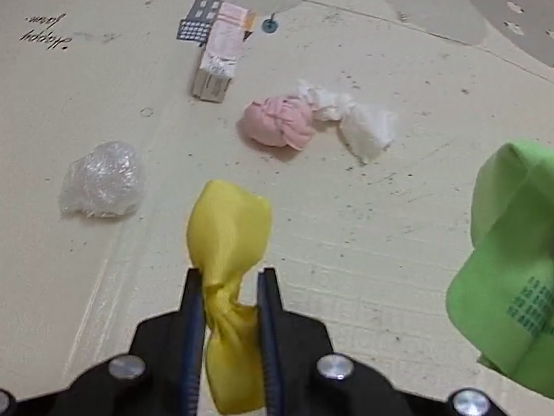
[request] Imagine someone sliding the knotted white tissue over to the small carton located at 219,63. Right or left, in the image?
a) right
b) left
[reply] b
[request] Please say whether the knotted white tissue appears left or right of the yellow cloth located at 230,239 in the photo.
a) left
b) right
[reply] b
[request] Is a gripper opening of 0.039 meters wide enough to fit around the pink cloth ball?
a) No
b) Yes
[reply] a
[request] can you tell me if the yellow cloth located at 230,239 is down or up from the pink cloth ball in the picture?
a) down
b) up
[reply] a
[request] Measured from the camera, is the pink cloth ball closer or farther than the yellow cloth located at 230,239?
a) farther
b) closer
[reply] a
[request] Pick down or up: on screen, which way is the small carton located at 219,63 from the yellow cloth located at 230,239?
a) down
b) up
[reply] b
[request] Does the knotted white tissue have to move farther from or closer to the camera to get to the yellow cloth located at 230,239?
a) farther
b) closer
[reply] b
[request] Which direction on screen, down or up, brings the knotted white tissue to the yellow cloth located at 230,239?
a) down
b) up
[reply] a
